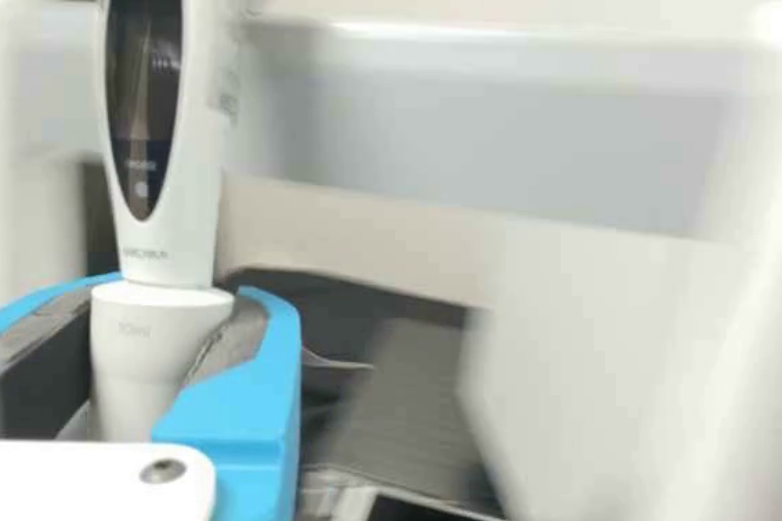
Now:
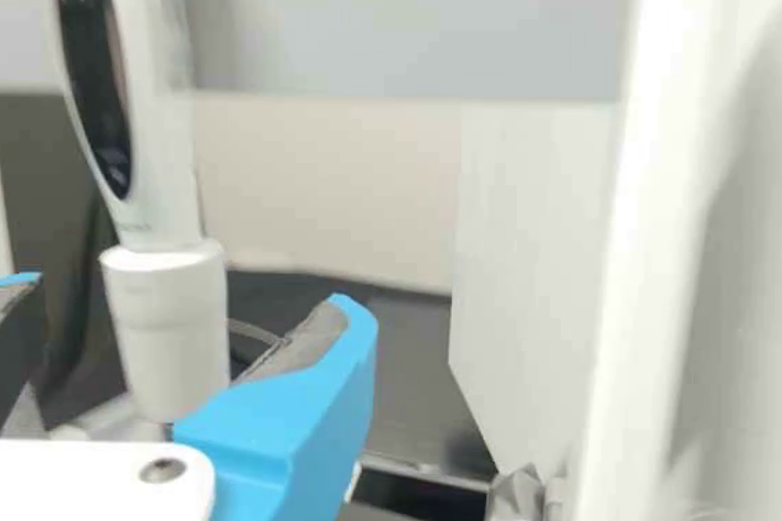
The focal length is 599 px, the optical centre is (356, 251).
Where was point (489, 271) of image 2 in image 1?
[522, 318]
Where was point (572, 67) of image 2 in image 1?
[660, 200]
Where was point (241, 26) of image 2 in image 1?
[325, 118]
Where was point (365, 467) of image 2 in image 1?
[380, 494]
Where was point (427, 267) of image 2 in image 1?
[445, 279]
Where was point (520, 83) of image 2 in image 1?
[604, 208]
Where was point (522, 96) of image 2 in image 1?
[606, 220]
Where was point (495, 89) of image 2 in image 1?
[578, 209]
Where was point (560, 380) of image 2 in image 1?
[593, 449]
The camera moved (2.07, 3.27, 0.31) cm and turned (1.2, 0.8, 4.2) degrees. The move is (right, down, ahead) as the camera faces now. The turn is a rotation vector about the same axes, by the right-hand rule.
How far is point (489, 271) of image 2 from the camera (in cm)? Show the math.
Match in image 1: (522, 318)
Lens distortion: small
Corrected for the turn = (522, 318) rotated by (-1.2, -0.8, -4.2) degrees = (518, 318)
Disparity in y = 318 - 271 = 47 px
Pixels from centre = 318 - 251 = 67 px
Depth = (focal length · move down - pixels from centre · move ahead) / disparity = (599 · 3.27 - 67 · 0.31) / 47 = (1958.73 - 20.77) / 47 = 1937.96 / 47 = 41.2 cm
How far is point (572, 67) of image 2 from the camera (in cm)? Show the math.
Match in image 1: (660, 200)
Lens distortion: small
Corrected for the turn = (660, 200) rotated by (-1.2, -0.8, -4.2) degrees = (645, 191)
Disparity in y = 191 - 67 = 124 px
Pixels from centre = 191 - 251 = -60 px
Depth = (focal length · move down - pixels from centre · move ahead) / disparity = (599 · 3.27 - (-60) · 0.31) / 124 = (1958.73 - (-18.6)) / 124 = 1977.33 / 124 = 15.9 cm
